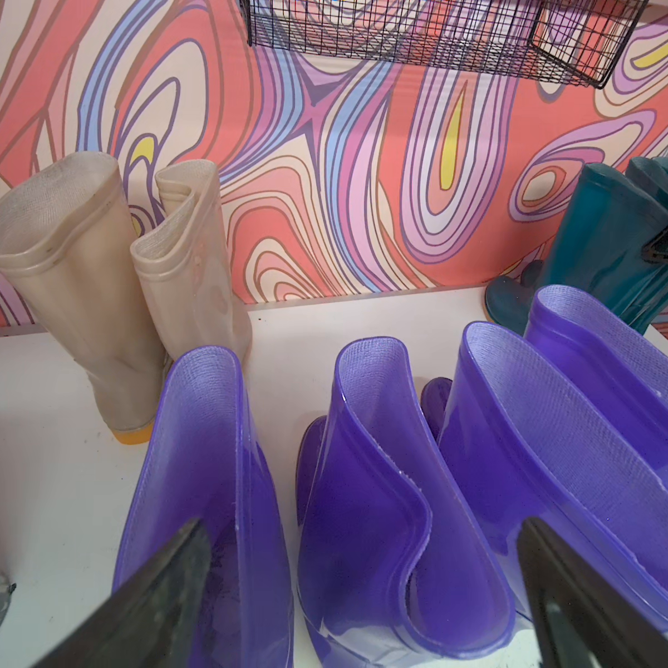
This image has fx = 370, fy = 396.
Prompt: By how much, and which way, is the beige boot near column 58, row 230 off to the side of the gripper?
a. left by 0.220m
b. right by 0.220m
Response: a

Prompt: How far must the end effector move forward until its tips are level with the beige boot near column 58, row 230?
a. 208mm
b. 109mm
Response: a

